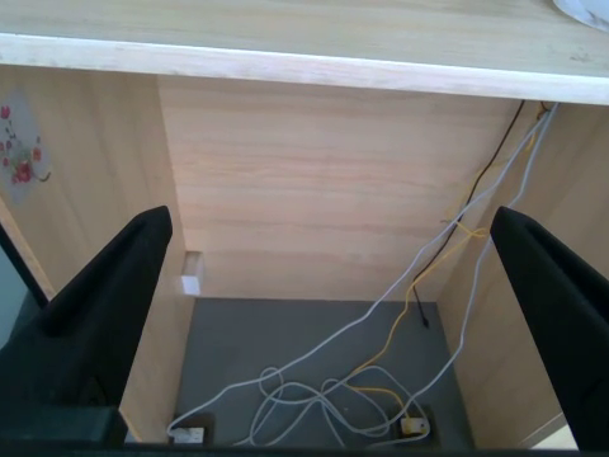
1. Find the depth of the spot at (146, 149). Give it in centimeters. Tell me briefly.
Looks like 72.7 centimetres.
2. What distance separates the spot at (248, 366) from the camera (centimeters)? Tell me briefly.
About 111.1 centimetres from the camera.
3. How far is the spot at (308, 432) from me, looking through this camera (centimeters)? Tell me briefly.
Depth: 102.3 centimetres.
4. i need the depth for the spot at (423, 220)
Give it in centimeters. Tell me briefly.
About 104.7 centimetres from the camera.
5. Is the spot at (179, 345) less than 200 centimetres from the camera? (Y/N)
Y
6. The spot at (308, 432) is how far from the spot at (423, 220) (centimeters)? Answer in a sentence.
I get 58.1 centimetres.
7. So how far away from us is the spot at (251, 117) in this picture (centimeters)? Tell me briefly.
Approximately 83.0 centimetres.
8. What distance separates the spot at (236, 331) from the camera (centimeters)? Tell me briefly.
About 117.0 centimetres from the camera.
